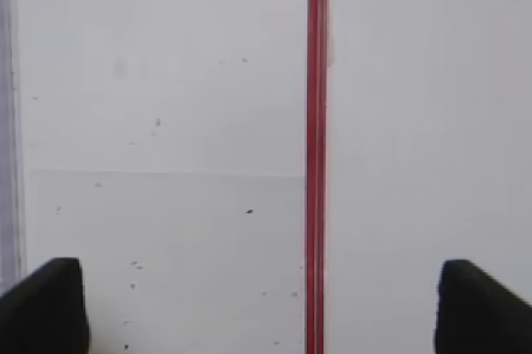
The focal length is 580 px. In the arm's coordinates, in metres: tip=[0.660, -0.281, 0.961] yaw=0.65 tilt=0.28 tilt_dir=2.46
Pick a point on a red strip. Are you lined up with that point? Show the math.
Red strip: at (318, 175)
Where the gripper would land: (283, 169)
Offset right in the image ≈ 0.018 m
Offset up in the image ≈ -0.003 m
Image right, in the arm's axes = (cos(yaw), sin(yaw)) = (cos(0.65), sin(0.65)) = (0.796, 0.605)
Image up, in the arm's axes = (-sin(yaw), cos(yaw)) = (-0.605, 0.796)
Move = offset right × image right + offset up × image up = 0.018 × (0.796, 0.605) + (-0.003) × (-0.605, 0.796) = (0.016, 0.009) m
Goal = tip + move = (0.660, -0.281) + (0.016, 0.009) = (0.676, -0.272) m
Distance to move = √(0.016² + 0.009²) = 0.018 m
Lined up (within 0.02 m)? 0.018 < 0.02, so yes
